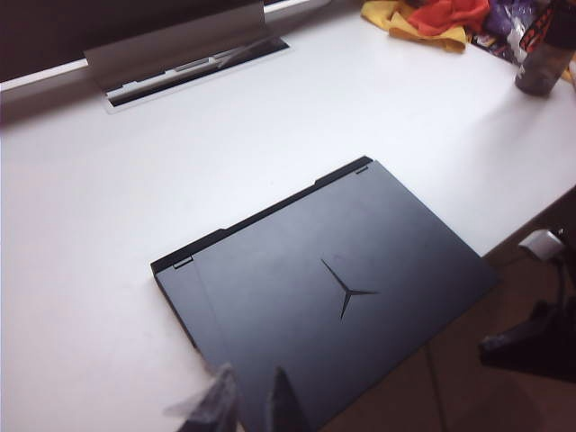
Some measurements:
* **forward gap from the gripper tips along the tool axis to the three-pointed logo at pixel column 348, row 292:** 12.9 in
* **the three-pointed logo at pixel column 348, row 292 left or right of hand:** Right
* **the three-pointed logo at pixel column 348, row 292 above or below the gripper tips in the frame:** Above
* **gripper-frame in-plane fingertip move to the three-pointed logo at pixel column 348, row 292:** Right 2.8 in, then down 9.6 in
